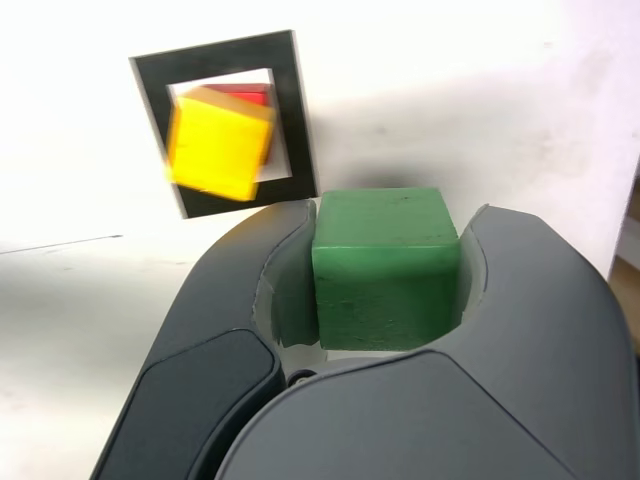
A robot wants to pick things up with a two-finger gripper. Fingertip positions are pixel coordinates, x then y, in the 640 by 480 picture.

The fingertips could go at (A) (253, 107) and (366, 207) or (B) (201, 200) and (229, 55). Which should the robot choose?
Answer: B

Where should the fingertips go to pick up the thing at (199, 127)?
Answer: [[166, 119], [285, 154]]

